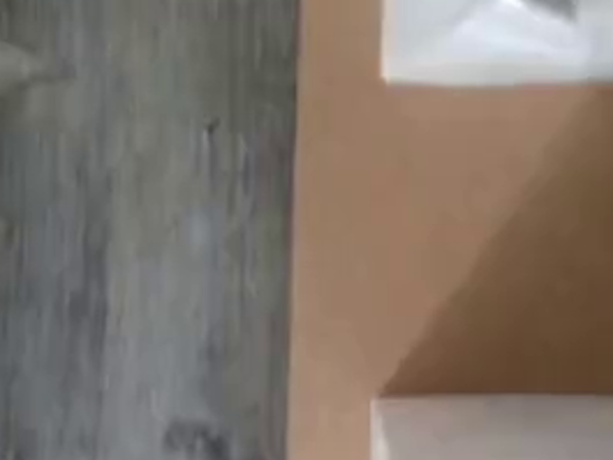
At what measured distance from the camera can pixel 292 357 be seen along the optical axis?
32.4 centimetres

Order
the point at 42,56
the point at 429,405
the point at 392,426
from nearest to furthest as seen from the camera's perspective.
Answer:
the point at 392,426, the point at 429,405, the point at 42,56

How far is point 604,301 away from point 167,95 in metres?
0.138

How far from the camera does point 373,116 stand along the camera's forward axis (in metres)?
0.320

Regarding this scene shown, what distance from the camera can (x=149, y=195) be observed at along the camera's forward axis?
39.1cm

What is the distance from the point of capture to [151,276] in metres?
0.392

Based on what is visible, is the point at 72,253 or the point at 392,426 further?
the point at 72,253

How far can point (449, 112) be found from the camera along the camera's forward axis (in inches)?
12.61

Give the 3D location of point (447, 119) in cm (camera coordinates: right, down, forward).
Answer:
(3.3, -2.6, 32.0)

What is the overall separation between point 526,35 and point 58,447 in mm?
263

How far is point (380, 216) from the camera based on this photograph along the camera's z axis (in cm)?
32.2

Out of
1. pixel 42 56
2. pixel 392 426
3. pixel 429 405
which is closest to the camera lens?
pixel 392 426

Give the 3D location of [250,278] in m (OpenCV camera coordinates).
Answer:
(-0.016, 0.014, 0.393)

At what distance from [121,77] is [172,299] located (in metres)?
0.063

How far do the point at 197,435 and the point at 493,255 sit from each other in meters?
0.117

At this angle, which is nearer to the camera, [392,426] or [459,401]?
[392,426]

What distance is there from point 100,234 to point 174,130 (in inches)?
1.40

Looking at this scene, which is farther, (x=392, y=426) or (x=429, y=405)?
(x=429, y=405)

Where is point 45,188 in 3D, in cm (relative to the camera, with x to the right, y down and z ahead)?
(-7.2, -1.1, 39.0)

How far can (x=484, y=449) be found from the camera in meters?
0.258

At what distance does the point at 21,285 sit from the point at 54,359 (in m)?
0.022

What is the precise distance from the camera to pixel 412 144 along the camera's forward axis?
321mm

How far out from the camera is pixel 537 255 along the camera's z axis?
1.055 ft
